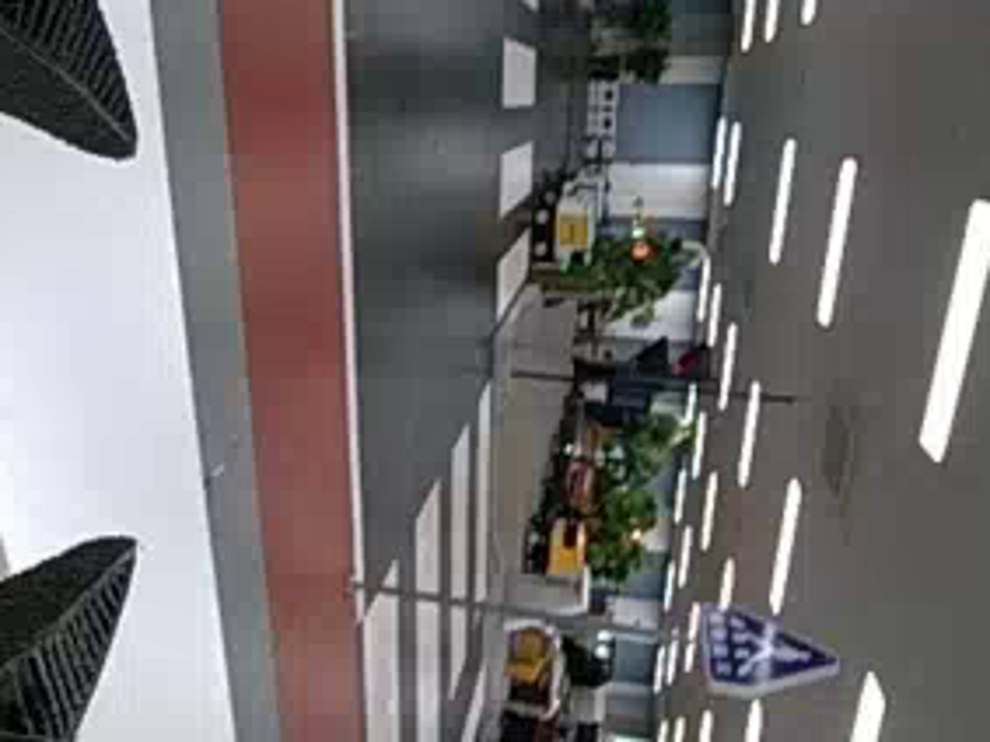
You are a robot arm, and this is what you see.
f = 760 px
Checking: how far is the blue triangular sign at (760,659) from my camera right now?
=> 114.6 in
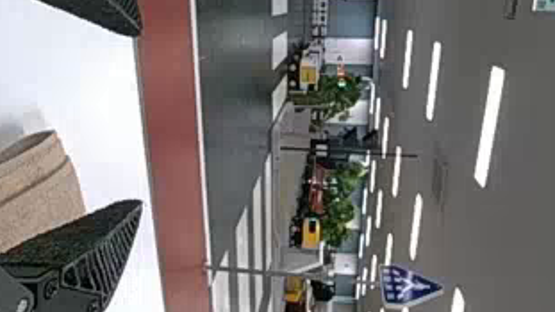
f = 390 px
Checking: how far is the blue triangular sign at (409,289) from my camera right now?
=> 121.9 in
